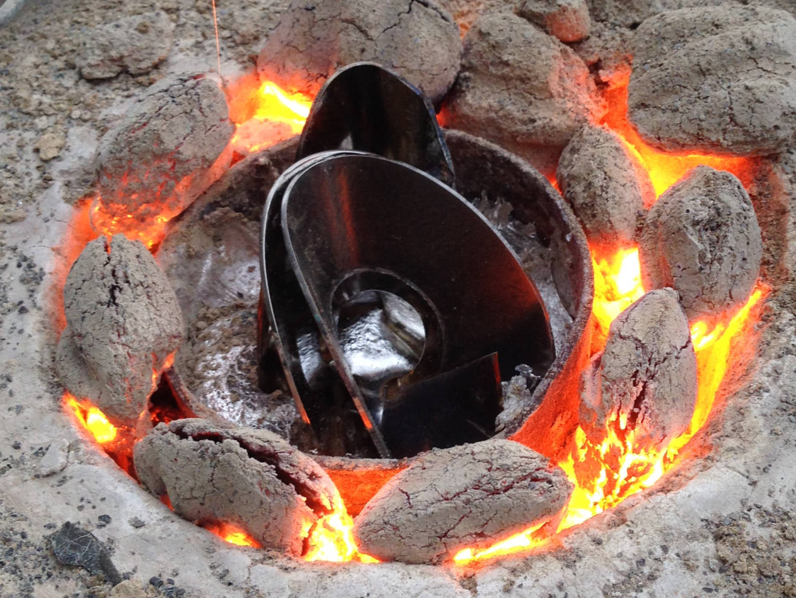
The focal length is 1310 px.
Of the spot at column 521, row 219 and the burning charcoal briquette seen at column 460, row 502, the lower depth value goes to the burning charcoal briquette seen at column 460, row 502.
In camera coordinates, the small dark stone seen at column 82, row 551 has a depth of 37.0 centimetres.
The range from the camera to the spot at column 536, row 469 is 37.5 centimetres.
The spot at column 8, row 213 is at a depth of 45.9 centimetres.
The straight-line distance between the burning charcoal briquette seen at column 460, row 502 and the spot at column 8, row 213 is 19.8 centimetres.
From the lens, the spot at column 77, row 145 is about 48.6 centimetres away.
